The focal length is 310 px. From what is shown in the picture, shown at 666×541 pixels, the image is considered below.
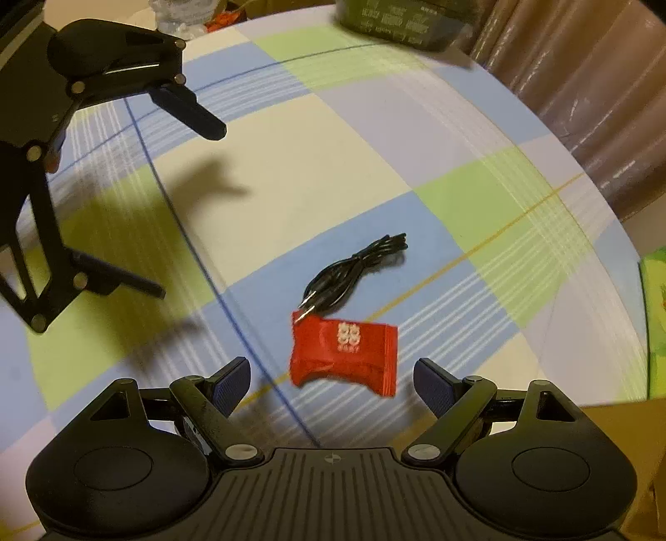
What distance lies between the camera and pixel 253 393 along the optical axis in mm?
178

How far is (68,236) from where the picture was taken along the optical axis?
0.623 ft

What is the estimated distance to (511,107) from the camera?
31.4 centimetres

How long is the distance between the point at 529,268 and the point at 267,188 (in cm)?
22.8

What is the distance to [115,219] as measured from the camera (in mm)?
201

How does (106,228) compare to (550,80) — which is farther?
(550,80)

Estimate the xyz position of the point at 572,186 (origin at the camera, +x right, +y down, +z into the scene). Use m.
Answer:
(0.297, -0.125, 0.284)

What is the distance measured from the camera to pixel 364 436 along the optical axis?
0.583 ft

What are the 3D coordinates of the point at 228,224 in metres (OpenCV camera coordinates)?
(-0.073, -0.045, 0.211)

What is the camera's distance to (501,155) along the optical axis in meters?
0.27

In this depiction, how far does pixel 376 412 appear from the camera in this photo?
0.18m

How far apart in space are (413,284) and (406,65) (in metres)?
0.29

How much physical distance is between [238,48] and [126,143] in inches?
7.21

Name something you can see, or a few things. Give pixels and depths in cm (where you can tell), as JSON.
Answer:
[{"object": "packet", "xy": [345, 350], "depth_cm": 18.3}, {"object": "cable", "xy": [354, 270]}]

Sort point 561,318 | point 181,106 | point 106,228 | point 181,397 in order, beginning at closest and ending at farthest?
point 181,397, point 181,106, point 106,228, point 561,318

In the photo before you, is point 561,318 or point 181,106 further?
point 561,318

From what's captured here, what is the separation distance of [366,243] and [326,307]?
0.06 metres

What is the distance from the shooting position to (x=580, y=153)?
33.01 inches
